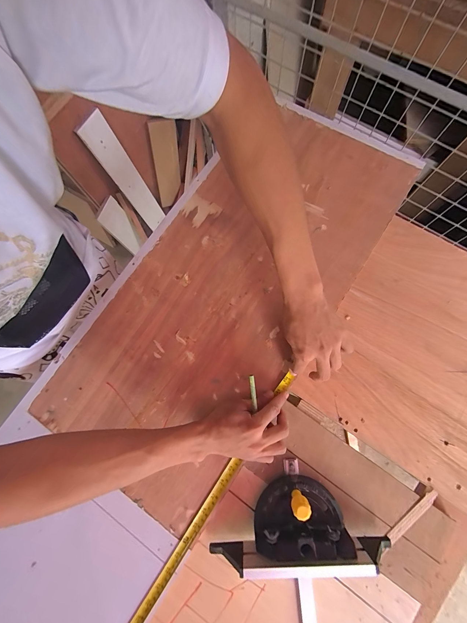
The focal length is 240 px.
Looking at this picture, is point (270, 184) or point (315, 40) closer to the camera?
point (270, 184)

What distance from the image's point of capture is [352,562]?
1.060ft

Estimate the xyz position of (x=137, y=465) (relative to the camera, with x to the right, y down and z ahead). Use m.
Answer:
(-0.125, 0.202, 0.307)

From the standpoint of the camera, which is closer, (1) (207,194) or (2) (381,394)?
(2) (381,394)

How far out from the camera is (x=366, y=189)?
52.2 centimetres

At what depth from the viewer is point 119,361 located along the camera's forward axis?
1.487 ft

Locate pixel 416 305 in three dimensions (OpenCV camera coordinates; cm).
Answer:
(35.8, -1.1, 48.3)

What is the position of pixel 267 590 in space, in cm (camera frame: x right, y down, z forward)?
(5.5, 44.8, 36.9)

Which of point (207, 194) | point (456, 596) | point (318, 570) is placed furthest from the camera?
point (456, 596)

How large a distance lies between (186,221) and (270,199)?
0.28 m

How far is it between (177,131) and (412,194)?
987mm

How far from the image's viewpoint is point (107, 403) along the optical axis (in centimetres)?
43.5

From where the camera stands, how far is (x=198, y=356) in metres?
0.45

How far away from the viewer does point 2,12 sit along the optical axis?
157 mm

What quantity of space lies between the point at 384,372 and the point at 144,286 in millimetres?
488

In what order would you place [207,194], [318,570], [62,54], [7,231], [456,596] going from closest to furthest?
[62,54] < [7,231] < [318,570] < [207,194] < [456,596]

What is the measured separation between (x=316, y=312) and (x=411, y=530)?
39.6 cm

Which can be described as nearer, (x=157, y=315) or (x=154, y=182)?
(x=157, y=315)

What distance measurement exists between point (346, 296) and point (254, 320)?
0.624ft

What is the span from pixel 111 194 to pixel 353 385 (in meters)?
1.16

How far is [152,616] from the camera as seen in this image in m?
0.37

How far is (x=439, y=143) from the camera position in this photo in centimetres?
67.2

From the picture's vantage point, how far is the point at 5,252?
253 mm
